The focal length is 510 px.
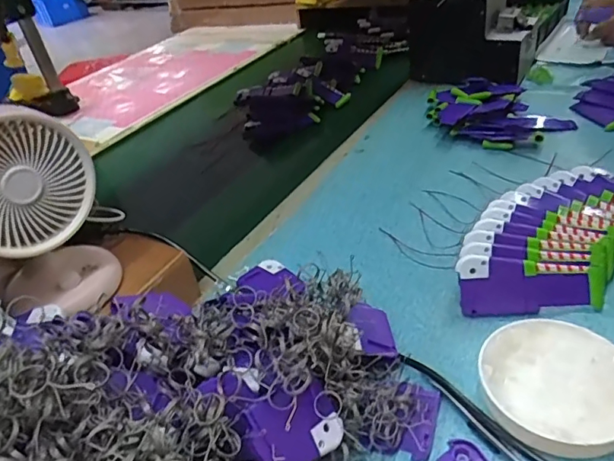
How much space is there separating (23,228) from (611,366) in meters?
0.442

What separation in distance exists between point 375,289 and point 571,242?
0.183m

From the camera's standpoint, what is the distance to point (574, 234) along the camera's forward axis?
47.2 cm

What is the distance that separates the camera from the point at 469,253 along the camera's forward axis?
45.5 cm

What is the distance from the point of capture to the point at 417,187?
2.058ft

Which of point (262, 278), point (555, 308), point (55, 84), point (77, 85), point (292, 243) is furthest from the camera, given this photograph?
point (77, 85)

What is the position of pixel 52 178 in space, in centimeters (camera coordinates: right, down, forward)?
(-19.5, -4.0, 39.2)

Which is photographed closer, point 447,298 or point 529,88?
point 447,298

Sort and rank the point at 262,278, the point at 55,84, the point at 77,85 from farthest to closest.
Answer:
the point at 77,85 → the point at 55,84 → the point at 262,278

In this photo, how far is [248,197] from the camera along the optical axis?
0.914 m

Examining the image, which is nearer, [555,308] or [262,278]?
[555,308]

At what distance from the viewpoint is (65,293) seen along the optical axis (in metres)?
0.424

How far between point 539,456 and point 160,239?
0.379 m

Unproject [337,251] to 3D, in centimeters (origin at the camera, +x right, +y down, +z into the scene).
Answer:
(3.3, 2.2, 54.9)

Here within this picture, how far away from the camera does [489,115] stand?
70.3 centimetres

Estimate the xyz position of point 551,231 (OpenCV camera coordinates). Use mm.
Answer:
(230, 1, 479)

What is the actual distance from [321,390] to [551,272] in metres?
0.236

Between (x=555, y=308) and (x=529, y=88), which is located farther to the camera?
(x=529, y=88)

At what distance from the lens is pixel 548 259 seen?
449 millimetres

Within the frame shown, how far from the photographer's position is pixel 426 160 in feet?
2.239

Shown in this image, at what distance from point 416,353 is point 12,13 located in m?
0.954

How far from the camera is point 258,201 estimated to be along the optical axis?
0.918 m

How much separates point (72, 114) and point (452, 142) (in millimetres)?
766
